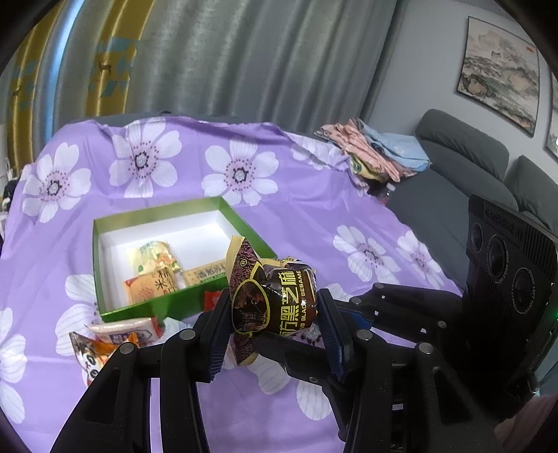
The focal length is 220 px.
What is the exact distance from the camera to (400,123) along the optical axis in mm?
1081

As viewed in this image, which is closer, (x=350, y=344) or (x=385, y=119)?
(x=350, y=344)

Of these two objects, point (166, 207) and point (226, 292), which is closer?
point (226, 292)

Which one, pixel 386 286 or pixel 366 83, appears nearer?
pixel 386 286

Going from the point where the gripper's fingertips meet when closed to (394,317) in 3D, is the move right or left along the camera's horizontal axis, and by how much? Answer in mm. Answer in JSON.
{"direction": "right", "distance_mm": 74}

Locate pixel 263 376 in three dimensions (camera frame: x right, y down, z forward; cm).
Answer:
(-1.7, 17.9, 23.6)

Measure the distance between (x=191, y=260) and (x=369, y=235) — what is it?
0.55 meters

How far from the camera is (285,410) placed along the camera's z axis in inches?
7.93

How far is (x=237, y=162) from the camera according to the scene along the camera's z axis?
24.03 inches

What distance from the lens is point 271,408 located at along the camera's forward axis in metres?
0.20

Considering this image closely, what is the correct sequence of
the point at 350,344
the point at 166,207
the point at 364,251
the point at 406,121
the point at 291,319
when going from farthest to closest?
the point at 406,121 → the point at 364,251 → the point at 166,207 → the point at 291,319 → the point at 350,344

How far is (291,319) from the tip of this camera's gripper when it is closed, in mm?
32

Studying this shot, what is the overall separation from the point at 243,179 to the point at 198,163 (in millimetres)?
146

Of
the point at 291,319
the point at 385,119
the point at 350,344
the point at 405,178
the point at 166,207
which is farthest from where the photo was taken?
the point at 385,119

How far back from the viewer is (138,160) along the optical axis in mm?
461

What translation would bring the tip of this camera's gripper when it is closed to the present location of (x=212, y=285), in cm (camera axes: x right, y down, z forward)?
(-8.4, 2.7, 13.8)

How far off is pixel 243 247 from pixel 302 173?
606 mm

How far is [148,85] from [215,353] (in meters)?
1.04

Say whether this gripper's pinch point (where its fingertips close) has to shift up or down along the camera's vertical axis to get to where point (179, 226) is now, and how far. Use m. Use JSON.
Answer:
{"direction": "up", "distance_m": 0.058}

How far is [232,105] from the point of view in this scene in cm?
91.1

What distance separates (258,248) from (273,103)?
3.212ft

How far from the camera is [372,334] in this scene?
0.247ft

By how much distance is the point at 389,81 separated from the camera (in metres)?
1.05

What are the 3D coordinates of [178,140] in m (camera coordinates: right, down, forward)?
(-0.273, -0.271, 0.506)

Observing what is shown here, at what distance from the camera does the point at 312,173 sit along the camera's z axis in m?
0.68

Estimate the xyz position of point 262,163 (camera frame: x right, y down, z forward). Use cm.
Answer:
(-4.6, -23.1, 63.5)

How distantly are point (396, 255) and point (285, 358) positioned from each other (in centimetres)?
64.1
